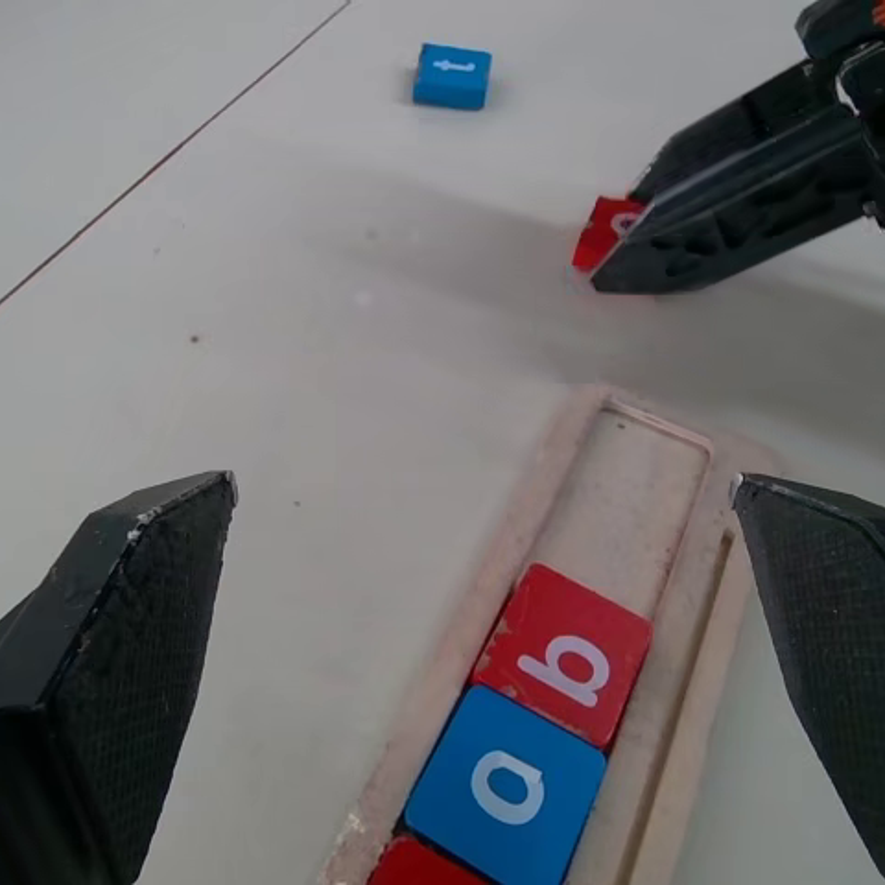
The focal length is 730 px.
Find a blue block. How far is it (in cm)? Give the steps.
Location: (506, 788)
Endpoints: (435, 752), (580, 833)
Apparent size = √((580 - 435)² + (833 - 752)²) = 166 px
Real size ≈ 3.0 cm
Depth = focal length × real size / apparent size = 730 × 3.0 / 166 = 13.2 cm
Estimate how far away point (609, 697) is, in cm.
14.8
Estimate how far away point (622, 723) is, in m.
0.149
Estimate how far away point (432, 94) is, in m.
0.280
